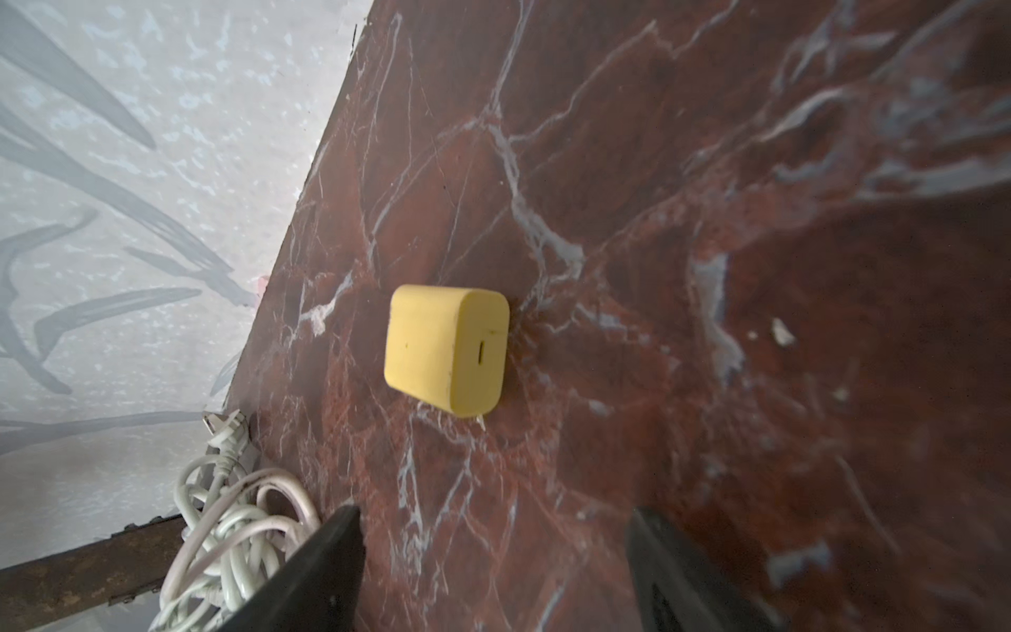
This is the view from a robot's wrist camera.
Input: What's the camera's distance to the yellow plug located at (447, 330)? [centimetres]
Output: about 12.2 centimetres
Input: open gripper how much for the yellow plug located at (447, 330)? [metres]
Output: about 0.048 metres
